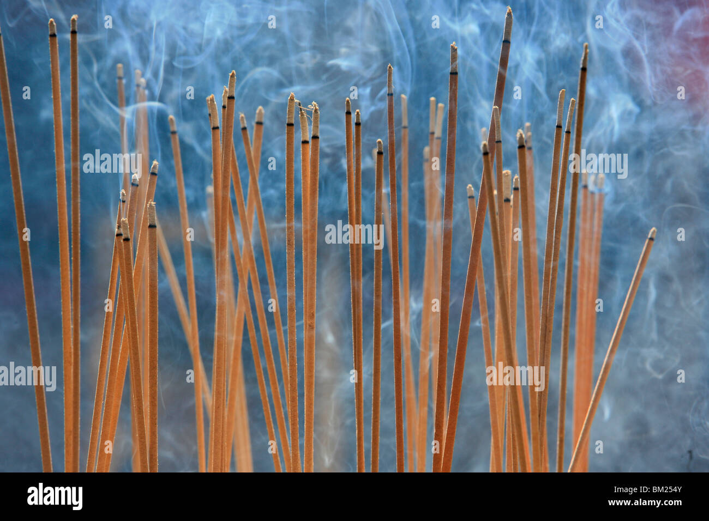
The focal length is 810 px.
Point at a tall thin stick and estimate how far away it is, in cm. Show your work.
Pixel: (73, 242)
Opposite edges: (73, 14), (77, 468)
Span in the image = √((77 − 73)² + (468 − 14)²) = 454 px
Actual span ≈ 19.0 cm
Distance from the camera = focal length × actual span ÷ span in the image = 810 × 19.0 ÷ 454 = 33.9 cm
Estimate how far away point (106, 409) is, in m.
0.356
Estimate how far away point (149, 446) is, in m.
0.330
